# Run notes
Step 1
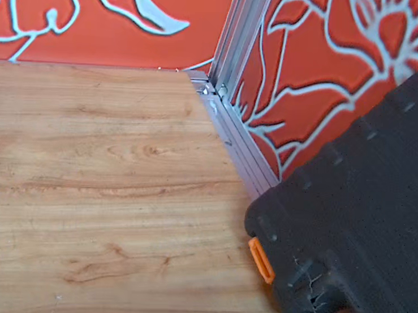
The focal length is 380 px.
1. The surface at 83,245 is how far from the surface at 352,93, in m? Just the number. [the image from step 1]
0.29
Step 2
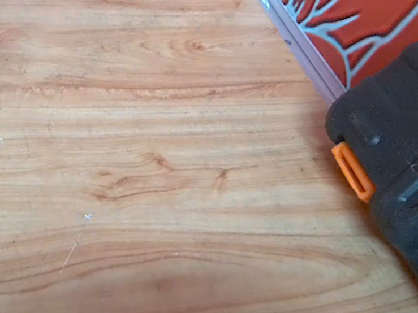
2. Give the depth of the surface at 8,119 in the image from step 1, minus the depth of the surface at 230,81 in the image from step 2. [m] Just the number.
0.05
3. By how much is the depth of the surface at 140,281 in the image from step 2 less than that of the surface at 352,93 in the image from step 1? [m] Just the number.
0.22
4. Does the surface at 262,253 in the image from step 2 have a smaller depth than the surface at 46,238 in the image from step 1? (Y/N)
Y
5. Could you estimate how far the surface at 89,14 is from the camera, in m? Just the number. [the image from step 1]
0.47
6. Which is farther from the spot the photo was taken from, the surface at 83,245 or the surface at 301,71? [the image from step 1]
surface at 301,71
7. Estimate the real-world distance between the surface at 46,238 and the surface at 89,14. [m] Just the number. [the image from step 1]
0.30
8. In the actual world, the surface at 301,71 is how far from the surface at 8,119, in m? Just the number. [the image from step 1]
0.33
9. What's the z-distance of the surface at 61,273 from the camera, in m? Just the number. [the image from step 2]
0.18
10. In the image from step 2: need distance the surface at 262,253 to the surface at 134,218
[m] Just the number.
0.07
